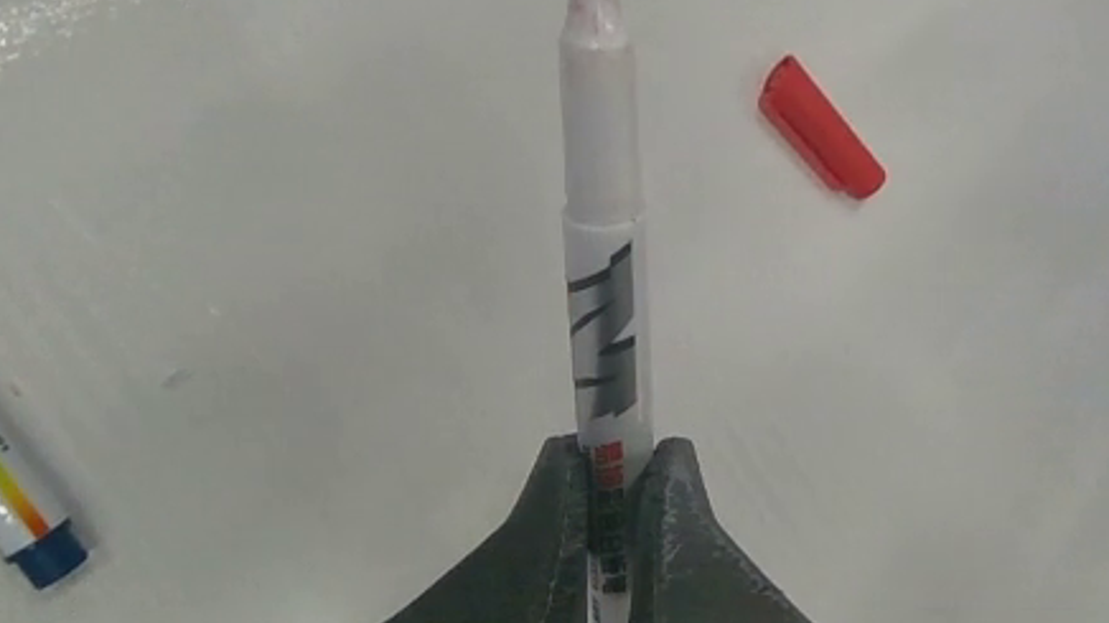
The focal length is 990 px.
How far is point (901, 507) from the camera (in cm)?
26.3
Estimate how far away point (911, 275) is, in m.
0.274
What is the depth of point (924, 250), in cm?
27.8
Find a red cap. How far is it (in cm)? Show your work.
Pixel: (797, 105)
Edge pixels: (768, 74), (874, 192)
Apparent size = sqrt((874 - 768)**2 + (192 - 74)**2) = 159 px
Actual size ~ 4.2 cm
Depth = focal length * actual size / apparent size = 990 * 4.2 / 159 = 26.2 cm
